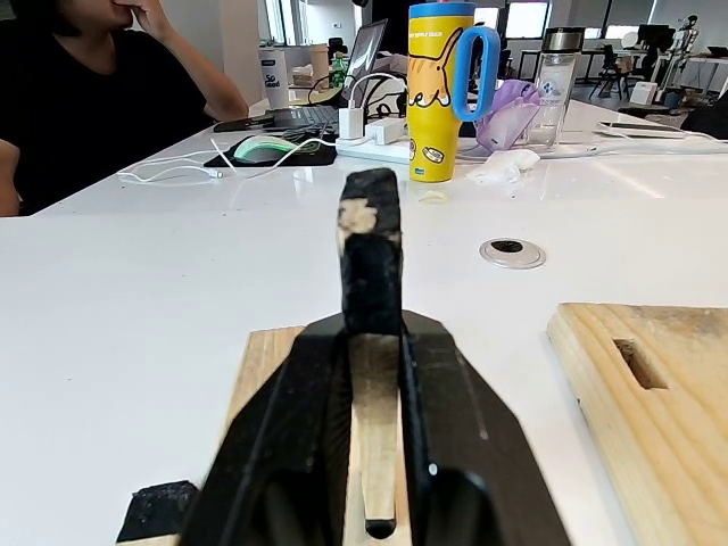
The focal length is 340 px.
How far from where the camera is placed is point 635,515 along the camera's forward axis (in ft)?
0.445

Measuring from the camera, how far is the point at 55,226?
41.2 cm

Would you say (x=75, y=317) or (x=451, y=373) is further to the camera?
(x=75, y=317)

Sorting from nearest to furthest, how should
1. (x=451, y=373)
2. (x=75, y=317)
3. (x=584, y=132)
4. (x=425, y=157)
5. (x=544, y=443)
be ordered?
(x=451, y=373)
(x=544, y=443)
(x=75, y=317)
(x=425, y=157)
(x=584, y=132)

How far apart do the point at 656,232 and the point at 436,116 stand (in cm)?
30.0

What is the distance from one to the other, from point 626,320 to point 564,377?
54mm

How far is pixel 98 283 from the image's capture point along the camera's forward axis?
30.4 cm

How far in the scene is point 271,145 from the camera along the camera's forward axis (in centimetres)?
64.4

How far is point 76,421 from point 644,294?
1.282ft

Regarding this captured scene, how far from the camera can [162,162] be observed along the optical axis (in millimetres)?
666

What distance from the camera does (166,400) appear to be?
0.198m

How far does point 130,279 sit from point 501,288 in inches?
12.69

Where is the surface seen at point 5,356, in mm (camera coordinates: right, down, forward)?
(-249, 40, 231)

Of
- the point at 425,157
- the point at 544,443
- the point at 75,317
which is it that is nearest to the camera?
the point at 544,443

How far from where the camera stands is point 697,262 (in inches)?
12.15

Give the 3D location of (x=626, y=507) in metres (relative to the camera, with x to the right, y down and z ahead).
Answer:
(0.105, 0.087, 0.142)

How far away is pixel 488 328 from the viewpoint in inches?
9.40

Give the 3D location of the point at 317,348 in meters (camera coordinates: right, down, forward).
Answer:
(-0.012, 0.011, 0.076)

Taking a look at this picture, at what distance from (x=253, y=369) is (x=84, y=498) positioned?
0.090 m

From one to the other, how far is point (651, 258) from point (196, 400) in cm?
38.6

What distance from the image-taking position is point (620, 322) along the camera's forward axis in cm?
20.8

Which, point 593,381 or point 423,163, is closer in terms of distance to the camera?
point 593,381

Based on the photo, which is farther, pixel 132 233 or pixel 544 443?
pixel 132 233
